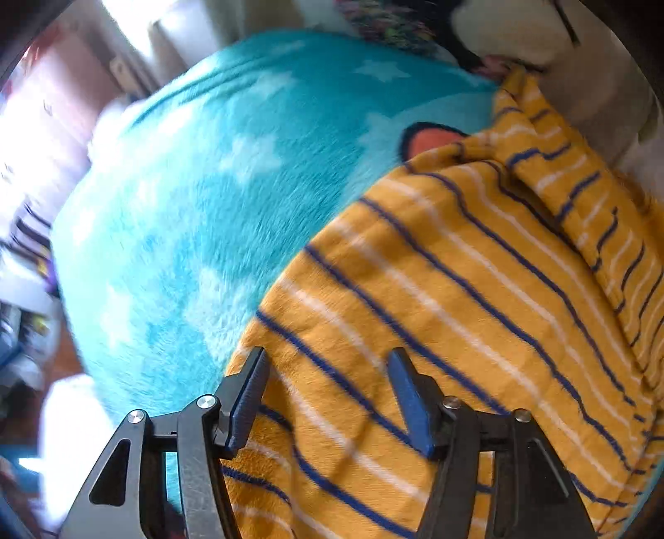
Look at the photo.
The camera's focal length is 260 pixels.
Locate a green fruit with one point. I'd need a view that shows the green fruit, and this one doesn't.
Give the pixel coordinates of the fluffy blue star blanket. (x=216, y=199)
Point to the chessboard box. This photo doesn't show any chessboard box.
